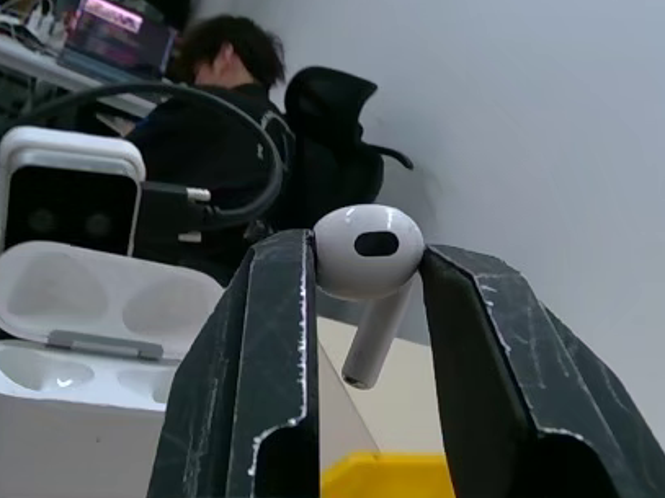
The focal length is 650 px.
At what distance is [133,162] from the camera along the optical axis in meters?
0.209

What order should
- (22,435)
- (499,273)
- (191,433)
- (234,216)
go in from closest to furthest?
(191,433), (499,273), (22,435), (234,216)

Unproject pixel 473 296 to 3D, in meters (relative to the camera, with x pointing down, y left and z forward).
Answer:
(0.005, -0.017, 0.077)

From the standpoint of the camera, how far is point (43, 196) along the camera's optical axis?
0.654 ft

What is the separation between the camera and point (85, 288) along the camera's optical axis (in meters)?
0.177

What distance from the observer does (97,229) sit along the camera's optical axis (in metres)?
0.210

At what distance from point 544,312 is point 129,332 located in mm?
134

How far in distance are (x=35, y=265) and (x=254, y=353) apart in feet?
0.417

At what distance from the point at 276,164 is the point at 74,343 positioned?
0.117m

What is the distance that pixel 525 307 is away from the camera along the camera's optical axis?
7.4 centimetres

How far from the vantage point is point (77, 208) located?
205 mm

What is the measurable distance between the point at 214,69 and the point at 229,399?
1400mm

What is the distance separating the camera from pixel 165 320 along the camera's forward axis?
185 millimetres

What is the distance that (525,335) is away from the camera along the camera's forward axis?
69mm

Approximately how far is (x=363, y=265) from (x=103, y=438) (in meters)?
0.071

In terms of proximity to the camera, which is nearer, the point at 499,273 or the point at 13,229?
the point at 499,273

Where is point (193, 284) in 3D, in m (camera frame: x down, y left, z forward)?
(0.010, 0.041, 0.191)

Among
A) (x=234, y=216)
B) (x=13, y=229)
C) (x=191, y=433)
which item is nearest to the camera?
(x=191, y=433)

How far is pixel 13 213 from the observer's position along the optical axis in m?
0.199

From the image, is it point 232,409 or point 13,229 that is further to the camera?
point 13,229

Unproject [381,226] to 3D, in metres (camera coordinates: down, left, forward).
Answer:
(-0.004, -0.008, 0.102)

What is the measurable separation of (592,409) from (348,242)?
48mm

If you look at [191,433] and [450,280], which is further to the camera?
[450,280]
